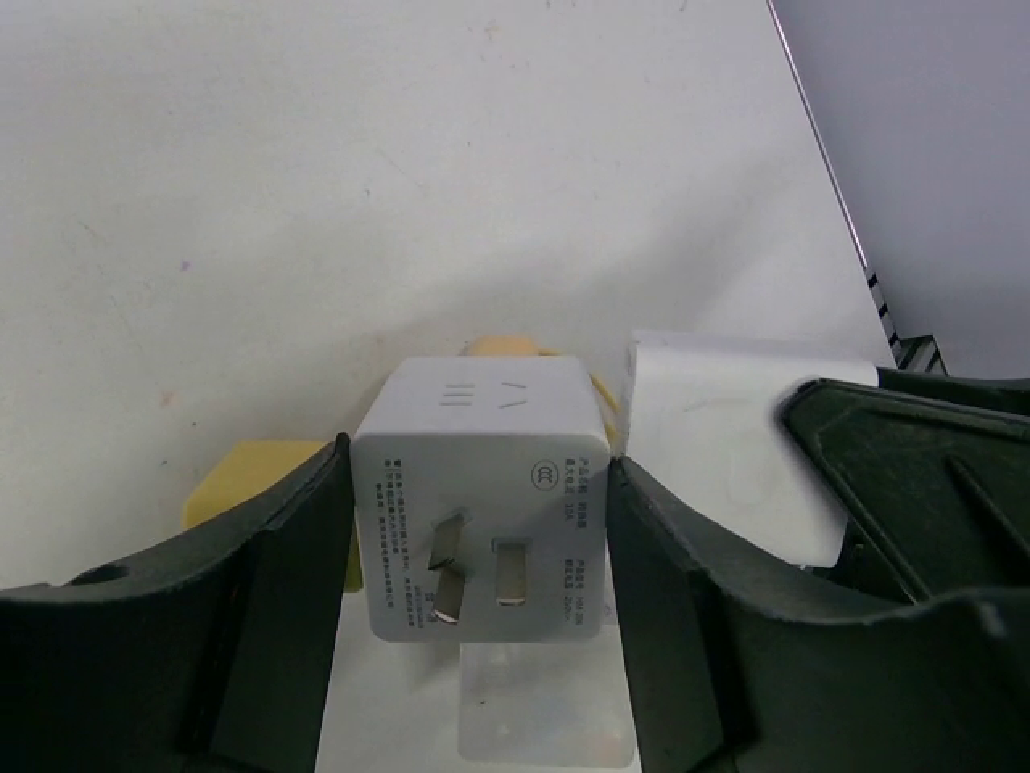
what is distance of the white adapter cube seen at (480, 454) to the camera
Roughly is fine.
5 inches
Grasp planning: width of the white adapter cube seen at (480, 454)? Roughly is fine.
2 inches
